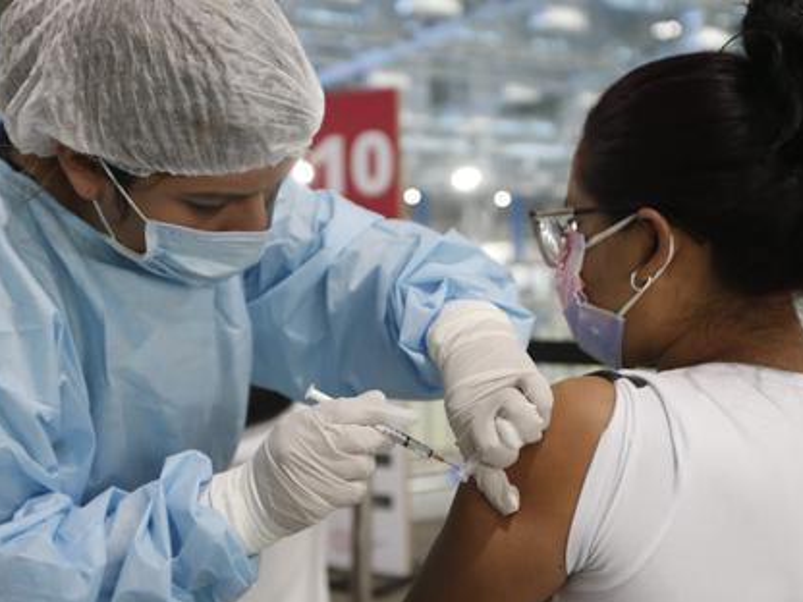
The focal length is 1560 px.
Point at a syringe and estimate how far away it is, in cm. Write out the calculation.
Pixel: (400, 438)
Edges: (309, 390), (470, 475)
Apparent span = sqrt((470 - 309)^2 + (475 - 390)^2) = 182 px
Actual span: about 16.1 cm
Distance from the camera = focal length * actual span / apparent span = 1560 * 16.1 / 182 = 138.0 cm
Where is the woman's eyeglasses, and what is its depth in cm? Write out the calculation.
Pixel: (562, 226)
Edges: (535, 236), (634, 217)
Apparent span = sqrt((634 - 535)^2 + (236 - 217)^2) = 101 px
Actual span: about 9.5 cm
Distance from the camera = focal length * actual span / apparent span = 1560 * 9.5 / 101 = 146.7 cm
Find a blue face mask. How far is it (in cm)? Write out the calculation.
Pixel: (188, 247)
Edges: (99, 218), (255, 263)
Apparent span = sqrt((255 - 99)^2 + (263 - 218)^2) = 162 px
Actual span: about 15.9 cm
Distance from the camera = focal length * actual span / apparent span = 1560 * 15.9 / 162 = 153.1 cm
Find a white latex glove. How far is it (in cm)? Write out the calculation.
Pixel: (489, 392)
Edges: (468, 301), (516, 510)
Apparent span = sqrt((516 - 468)^2 + (510 - 301)^2) = 214 px
Actual span: about 19.5 cm
Distance from the camera = focal length * actual span / apparent span = 1560 * 19.5 / 214 = 142.1 cm
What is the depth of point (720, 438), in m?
1.271
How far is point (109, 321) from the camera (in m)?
1.543
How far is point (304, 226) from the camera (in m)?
1.782
